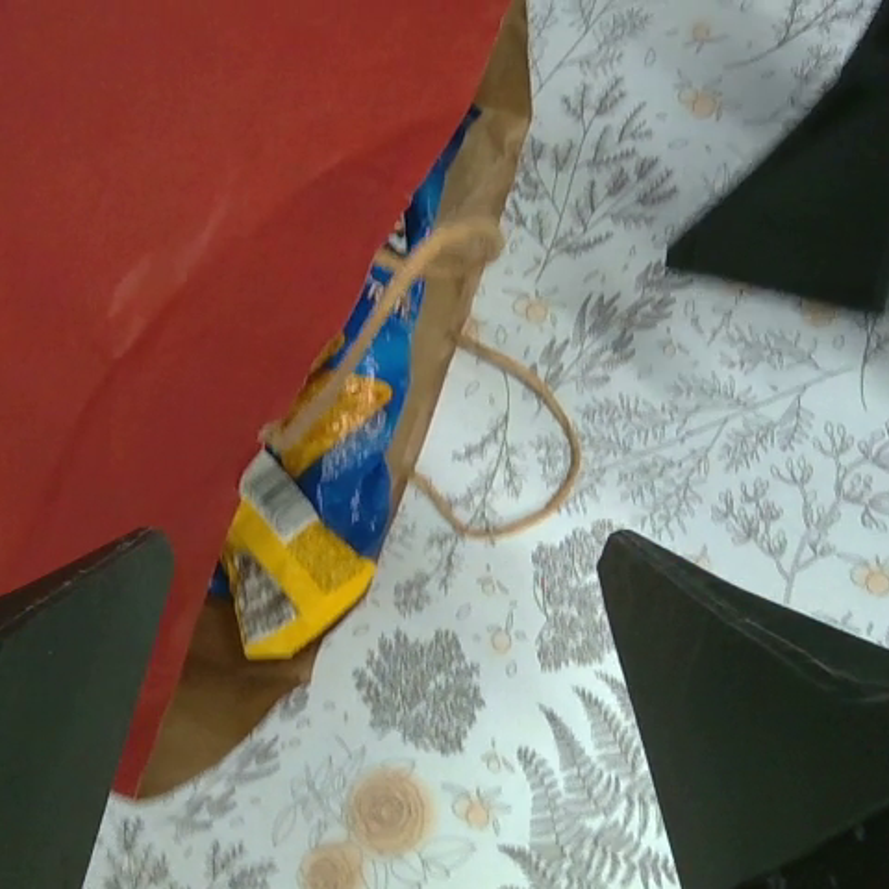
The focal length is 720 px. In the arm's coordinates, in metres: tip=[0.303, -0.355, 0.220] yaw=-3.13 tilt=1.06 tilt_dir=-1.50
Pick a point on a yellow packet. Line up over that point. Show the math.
Yellow packet: pixel (295, 575)
Going straight down, the gripper lands at: (440, 566)
Error right in the picture: about -0.055 m
Error up in the picture: about -0.004 m
Picture right, in the arm's axes = (cos(yaw), sin(yaw)) = (cos(-3.13), sin(-3.13)) = (-1.000, -0.012)
Picture up, in the arm's axes = (-sin(yaw), cos(yaw)) = (0.012, -1.000)
Move = error right * picture right + error up * picture up = -0.055 * (-1.000, -0.012) + (-0.004) * (0.012, -1.000) = (0.055, 0.005) m
Goal = tip + move = (0.303, -0.355) + (0.055, 0.005) = (0.358, -0.350) m
Distance to move = sqrt(0.055^2 + 0.005^2) = 0.055 m
Lined up already (within 0.02 m)? 0.055 >= 0.02, so no
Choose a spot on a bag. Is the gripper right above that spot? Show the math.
Bag: pixel (504, 100)
Going straight down, the gripper lands at: (440, 566)
Error right in the picture: about 0.038 m
Error up in the picture: about 0.240 m
Picture right, in the arm's axes = (cos(yaw), sin(yaw)) = (cos(-3.13), sin(-3.13)) = (-1.000, -0.012)
Picture up, in the arm's axes = (-sin(yaw), cos(yaw)) = (0.012, -1.000)
Move = error right * picture right + error up * picture up = 0.038 * (-1.000, -0.012) + 0.240 * (0.012, -1.000) = (-0.035, -0.240) m
Goal = tip + move = (0.303, -0.355) + (-0.035, -0.240) = (0.268, -0.595) m
Distance to move = sqrt((-0.035)^2 + (-0.240)^2) = 0.243 m
Lined up (within 0.02 m)? 0.243 >= 0.02, so no
